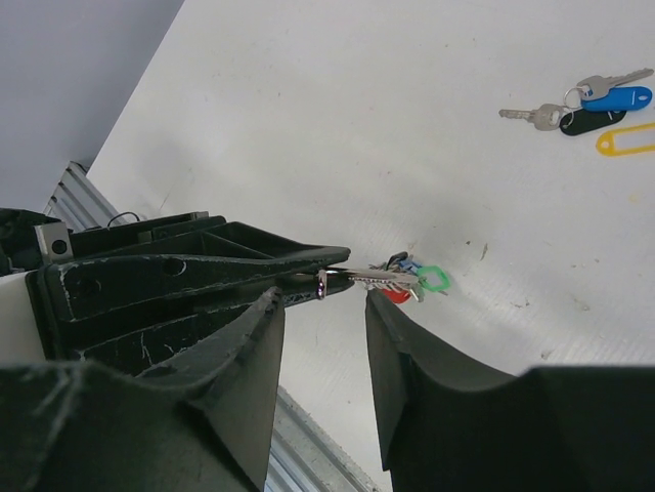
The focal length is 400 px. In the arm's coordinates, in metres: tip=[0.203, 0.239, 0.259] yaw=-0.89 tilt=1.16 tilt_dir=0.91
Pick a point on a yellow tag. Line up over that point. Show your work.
Yellow tag: at (636, 138)
Going straight down, the gripper lands at: (450, 322)
Gap right in the picture: about 0.158 m
Gap up in the picture: about 0.142 m
Picture right, in the arm's axes = (cos(yaw), sin(yaw)) = (cos(-0.89), sin(-0.89)) = (0.629, -0.777)
Picture up, in the arm's axes = (-sin(yaw), cos(yaw)) = (0.777, 0.629)
Move = gap right * picture right + gap up * picture up = 0.158 * (0.629, -0.777) + 0.142 * (0.777, 0.629) = (0.210, -0.033) m
Goal = tip + move = (0.203, 0.239) + (0.210, -0.033) = (0.413, 0.206) m
Length of the move = sqrt(0.210^2 + (-0.033)^2) = 0.213 m
Lined up to begin with (within 0.02 m)? 0.213 >= 0.02, so no
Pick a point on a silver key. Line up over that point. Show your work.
Silver key: at (547, 118)
Going straight down, the gripper lands at: (450, 322)
Gap right in the picture: about 0.097 m
Gap up in the picture: about 0.177 m
Picture right, in the arm's axes = (cos(yaw), sin(yaw)) = (cos(-0.89), sin(-0.89)) = (0.629, -0.777)
Picture up, in the arm's axes = (-sin(yaw), cos(yaw)) = (0.777, 0.629)
Move = gap right * picture right + gap up * picture up = 0.097 * (0.629, -0.777) + 0.177 * (0.777, 0.629) = (0.199, 0.036) m
Goal = tip + move = (0.203, 0.239) + (0.199, 0.036) = (0.402, 0.275) m
Length of the move = sqrt(0.199^2 + 0.036^2) = 0.202 m
Lined up to begin with (within 0.02 m)? 0.202 >= 0.02, so no
